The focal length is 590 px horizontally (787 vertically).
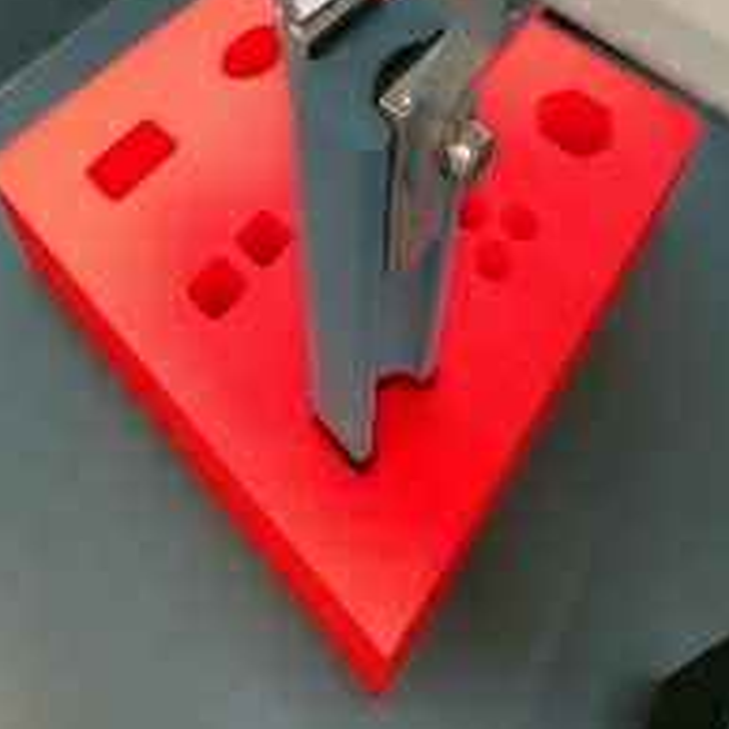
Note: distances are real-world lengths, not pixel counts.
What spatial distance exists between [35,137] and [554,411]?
245 millimetres

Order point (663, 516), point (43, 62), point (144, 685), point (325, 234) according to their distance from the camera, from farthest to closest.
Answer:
point (43, 62)
point (663, 516)
point (144, 685)
point (325, 234)

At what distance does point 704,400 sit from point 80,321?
28.0 centimetres

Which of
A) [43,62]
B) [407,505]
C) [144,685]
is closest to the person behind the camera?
[407,505]

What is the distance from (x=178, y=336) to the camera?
0.208m

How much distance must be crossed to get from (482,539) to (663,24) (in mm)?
186

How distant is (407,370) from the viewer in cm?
19.1

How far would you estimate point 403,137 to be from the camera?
0.115 m

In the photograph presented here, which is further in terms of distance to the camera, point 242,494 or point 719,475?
point 719,475

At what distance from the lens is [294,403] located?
0.649ft

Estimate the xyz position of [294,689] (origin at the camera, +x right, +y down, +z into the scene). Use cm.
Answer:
(-2.4, 8.5, 20.7)

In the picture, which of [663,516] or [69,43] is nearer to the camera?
[663,516]

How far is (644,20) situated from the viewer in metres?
0.065

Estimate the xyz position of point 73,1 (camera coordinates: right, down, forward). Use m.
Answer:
(-0.186, -0.174, 0.356)

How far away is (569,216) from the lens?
0.237 meters

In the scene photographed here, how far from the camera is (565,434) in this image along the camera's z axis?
0.252m

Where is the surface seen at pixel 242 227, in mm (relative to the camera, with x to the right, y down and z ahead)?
(-49, -41, 230)

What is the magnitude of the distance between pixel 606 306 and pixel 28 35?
348 mm

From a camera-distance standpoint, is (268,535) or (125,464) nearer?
(268,535)

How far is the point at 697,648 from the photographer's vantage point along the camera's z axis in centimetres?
21.8

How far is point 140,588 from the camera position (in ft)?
0.718

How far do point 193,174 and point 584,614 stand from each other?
20.1 centimetres

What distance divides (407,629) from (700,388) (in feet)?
0.555
